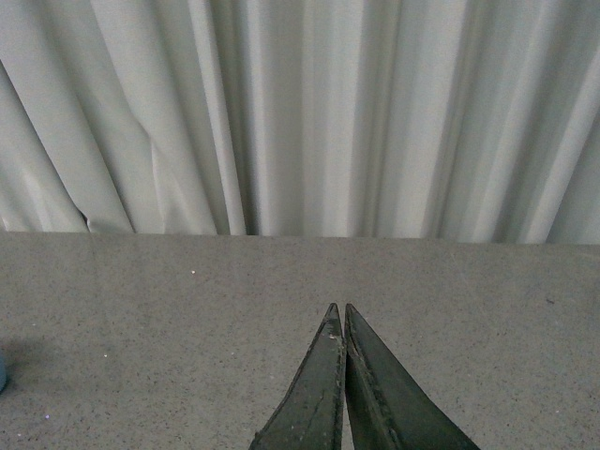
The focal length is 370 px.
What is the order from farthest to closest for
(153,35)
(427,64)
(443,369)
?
1. (427,64)
2. (153,35)
3. (443,369)

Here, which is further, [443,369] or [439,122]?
[439,122]

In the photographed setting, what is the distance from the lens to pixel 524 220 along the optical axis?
0.68 m

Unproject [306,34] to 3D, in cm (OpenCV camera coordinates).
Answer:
(0.8, -29.1, 55.2)

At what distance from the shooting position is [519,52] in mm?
522

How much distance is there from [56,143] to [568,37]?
76.7 centimetres

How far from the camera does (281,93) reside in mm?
577

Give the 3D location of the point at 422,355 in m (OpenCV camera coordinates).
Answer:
(0.146, 0.151, 0.444)

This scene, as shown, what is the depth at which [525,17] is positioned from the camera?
502 millimetres

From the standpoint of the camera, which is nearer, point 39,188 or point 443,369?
point 443,369

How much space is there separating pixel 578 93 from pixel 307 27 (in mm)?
411

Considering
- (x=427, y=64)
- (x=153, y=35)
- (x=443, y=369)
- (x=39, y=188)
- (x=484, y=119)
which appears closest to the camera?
(x=443, y=369)

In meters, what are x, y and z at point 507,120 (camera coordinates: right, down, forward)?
(0.316, -0.166, 0.565)

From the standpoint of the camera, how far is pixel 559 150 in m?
0.59

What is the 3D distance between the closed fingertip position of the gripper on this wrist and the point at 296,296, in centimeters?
44.2

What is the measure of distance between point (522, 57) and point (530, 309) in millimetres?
354

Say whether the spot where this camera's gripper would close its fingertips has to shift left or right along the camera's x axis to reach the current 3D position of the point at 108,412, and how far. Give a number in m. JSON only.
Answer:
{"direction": "left", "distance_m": 0.206}

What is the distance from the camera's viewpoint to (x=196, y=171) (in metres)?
0.62

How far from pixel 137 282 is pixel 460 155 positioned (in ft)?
1.89

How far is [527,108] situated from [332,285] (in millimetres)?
393

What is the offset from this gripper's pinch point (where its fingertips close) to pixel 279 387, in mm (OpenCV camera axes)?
(-30, 150, 306)

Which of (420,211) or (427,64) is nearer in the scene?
(427,64)

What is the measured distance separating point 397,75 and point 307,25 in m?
0.16

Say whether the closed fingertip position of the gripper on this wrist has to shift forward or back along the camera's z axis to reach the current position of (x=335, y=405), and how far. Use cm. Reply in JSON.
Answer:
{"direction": "back", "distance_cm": 3.5}

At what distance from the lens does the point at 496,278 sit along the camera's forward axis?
1.887 ft

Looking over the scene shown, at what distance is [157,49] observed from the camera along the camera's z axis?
51.3 centimetres

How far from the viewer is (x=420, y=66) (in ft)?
1.81
